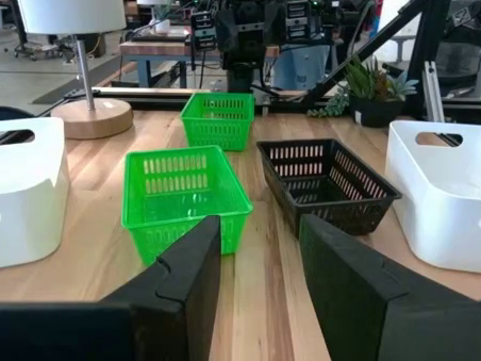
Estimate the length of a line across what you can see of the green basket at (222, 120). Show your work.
Physical span ≈ 10.8 cm
Opposite edges: (182, 119), (251, 122)
Span in the image = √((251 - 182)² + (122 - 119)²) = 69 px
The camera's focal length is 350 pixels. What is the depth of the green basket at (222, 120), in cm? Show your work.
Distance from the camera = focal length × physical span / span in the image = 350 × 10.8 / 69 = 54.8 cm
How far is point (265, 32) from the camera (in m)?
0.55
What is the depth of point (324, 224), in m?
0.10
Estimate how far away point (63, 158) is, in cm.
40.8
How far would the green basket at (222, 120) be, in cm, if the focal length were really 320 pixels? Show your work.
Distance from the camera = focal length × physical span / span in the image = 320 × 10.8 / 69 = 50.1 cm
